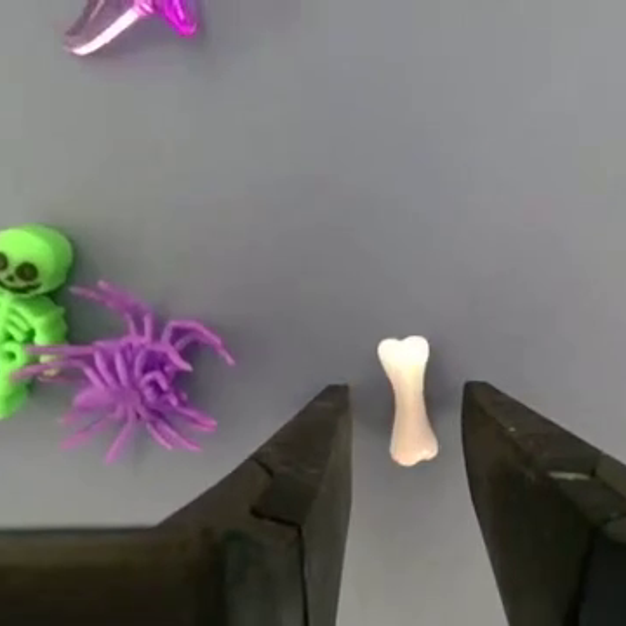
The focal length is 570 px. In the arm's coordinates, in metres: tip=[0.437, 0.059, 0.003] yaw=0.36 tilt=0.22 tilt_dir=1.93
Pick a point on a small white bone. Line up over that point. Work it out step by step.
Small white bone: at (407, 399)
Where the gripper would land: (413, 409)
Error right in the picture ≈ -0.001 m
Error up in the picture ≈ 0.001 m
Picture right, in the arm's axes = (cos(yaw), sin(yaw)) = (cos(0.36), sin(0.36)) = (0.936, 0.352)
Picture up, in the arm's axes = (-sin(yaw), cos(yaw)) = (-0.352, 0.936)
Move = error right × picture right + error up × picture up = -0.001 × (0.936, 0.352) + 0.001 × (-0.352, 0.936) = (-0.001, 0.001) m
New position = tip + move = (0.437, 0.059) + (-0.001, 0.001) = (0.436, 0.060) m
Distance to move = √((-0.001)² + 0.001²) = 0.001 m
Lined up before moving (within 0.02 m)? 0.001 < 0.02, so yes
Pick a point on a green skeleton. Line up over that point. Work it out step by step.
Green skeleton: at (6, 320)
Where the gripper would land: (413, 409)
Error right in the picture ≈ -0.069 m
Error up in the picture ≈ 0.018 m
Picture right, in the arm's axes = (cos(yaw), sin(yaw)) = (cos(0.36), sin(0.36)) = (0.936, 0.352)
Picture up, in the arm's axes = (-sin(yaw), cos(yaw)) = (-0.352, 0.936)
Move = error right × picture right + error up × picture up = -0.069 × (0.936, 0.352) + 0.018 × (-0.352, 0.936) = (-0.071, -0.007) m
New position = tip + move = (0.437, 0.059) + (-0.071, -0.007) = (0.366, 0.052) m
Distance to move = √((-0.071)² + (-0.007)²) = 0.071 m
Lined up before moving (within 0.02 m)? 0.071 ≥ 0.02, so no
